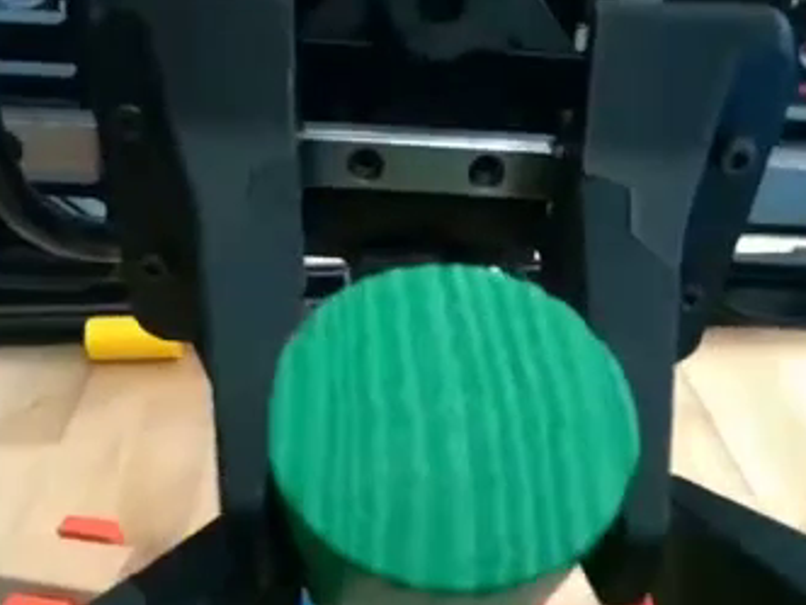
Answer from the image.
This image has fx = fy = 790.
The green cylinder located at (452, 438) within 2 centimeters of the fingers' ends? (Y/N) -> N
